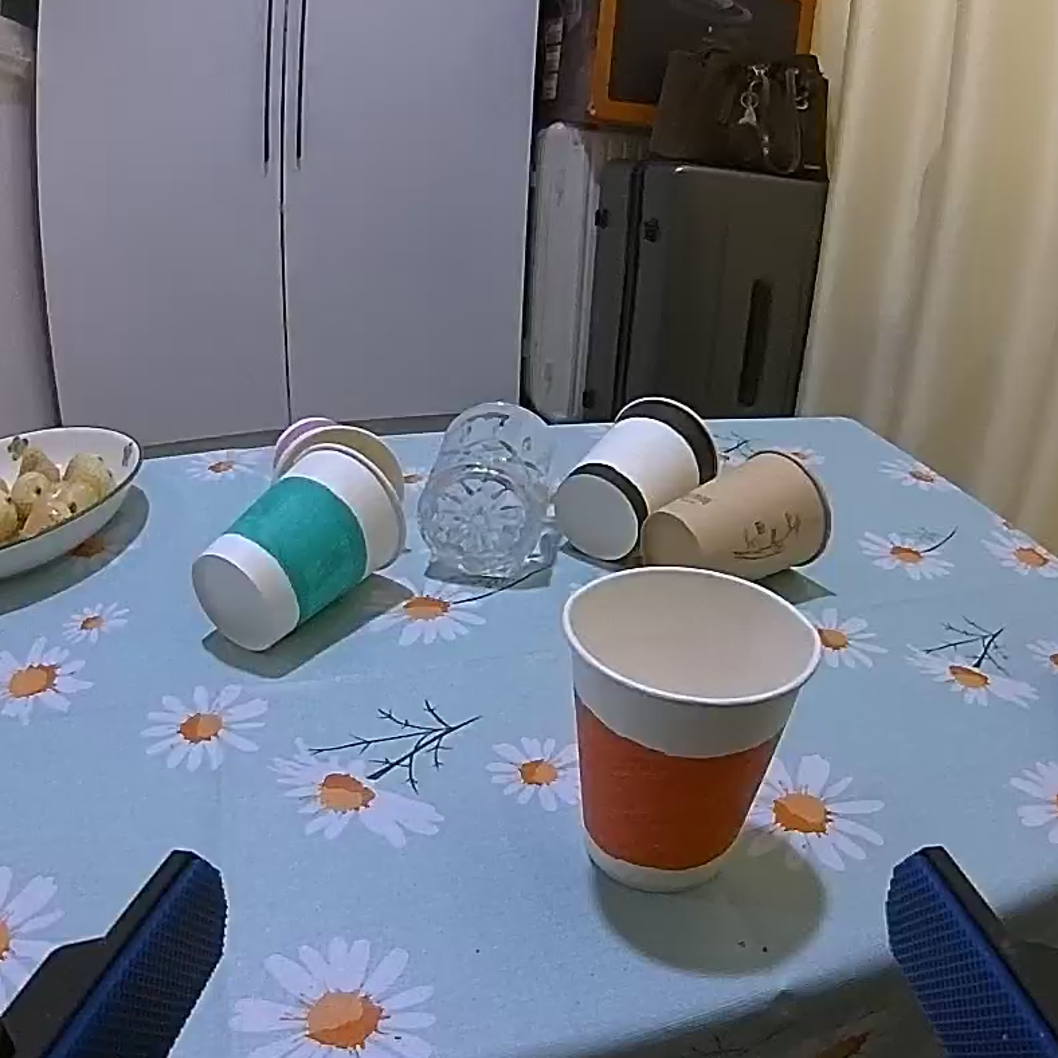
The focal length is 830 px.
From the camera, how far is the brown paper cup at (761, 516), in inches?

16.4in.

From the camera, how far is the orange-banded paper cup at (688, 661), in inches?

10.8in.

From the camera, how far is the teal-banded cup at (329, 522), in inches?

14.6in.

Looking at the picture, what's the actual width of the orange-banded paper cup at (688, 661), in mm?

62mm.

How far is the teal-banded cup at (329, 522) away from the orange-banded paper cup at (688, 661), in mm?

188mm.

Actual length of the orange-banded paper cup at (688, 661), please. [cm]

10.2cm.

